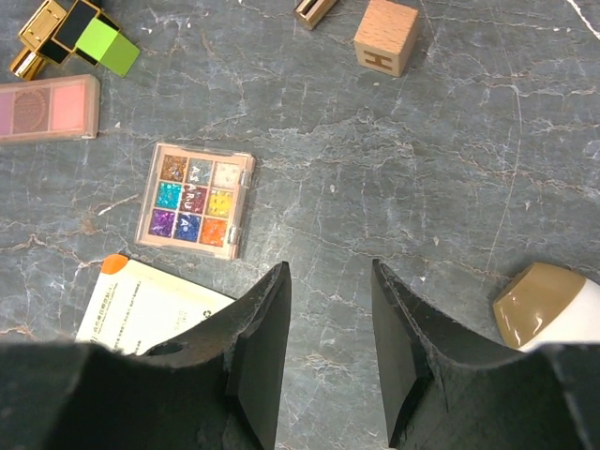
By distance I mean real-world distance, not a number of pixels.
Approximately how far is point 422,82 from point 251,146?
0.120 meters

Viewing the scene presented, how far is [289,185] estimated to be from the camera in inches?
10.59

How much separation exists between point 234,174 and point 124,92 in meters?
0.114

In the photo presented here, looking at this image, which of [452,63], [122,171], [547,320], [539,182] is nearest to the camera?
[547,320]

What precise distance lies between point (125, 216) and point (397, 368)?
0.853 ft

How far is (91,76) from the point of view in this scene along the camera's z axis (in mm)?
309

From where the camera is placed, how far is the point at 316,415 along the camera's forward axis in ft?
0.812

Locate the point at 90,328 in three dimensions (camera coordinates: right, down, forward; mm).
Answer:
(-143, 71, 291)

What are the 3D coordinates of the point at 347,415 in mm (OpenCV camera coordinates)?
(29, 116, 243)

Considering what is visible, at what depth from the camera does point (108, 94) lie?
0.314m

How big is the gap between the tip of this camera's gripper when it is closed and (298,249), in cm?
11.4

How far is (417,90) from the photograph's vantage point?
0.834 ft

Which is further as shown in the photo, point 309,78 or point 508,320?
point 309,78

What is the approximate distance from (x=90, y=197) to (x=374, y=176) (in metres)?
0.206

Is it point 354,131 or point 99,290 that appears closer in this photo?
point 354,131

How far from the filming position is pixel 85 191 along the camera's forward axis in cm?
30.9

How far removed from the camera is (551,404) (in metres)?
0.031

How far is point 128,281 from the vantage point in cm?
28.7

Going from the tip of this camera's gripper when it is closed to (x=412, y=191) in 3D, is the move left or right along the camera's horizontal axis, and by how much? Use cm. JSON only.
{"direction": "right", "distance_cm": 5.9}

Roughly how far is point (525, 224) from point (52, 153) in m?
0.336

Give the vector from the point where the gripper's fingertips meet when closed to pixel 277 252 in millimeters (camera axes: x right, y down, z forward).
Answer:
(-26, 1, 117)

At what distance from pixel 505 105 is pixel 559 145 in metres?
0.040

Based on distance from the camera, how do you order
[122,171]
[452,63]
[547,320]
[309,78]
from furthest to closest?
1. [122,171]
2. [309,78]
3. [452,63]
4. [547,320]

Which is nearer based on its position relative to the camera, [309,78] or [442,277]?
[442,277]

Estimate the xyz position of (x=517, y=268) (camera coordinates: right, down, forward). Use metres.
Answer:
(0.128, 0.026, 0.227)

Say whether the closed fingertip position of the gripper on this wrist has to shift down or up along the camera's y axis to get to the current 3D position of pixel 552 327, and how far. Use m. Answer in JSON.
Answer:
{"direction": "down", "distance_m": 0.036}

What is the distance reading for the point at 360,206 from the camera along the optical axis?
0.837 feet
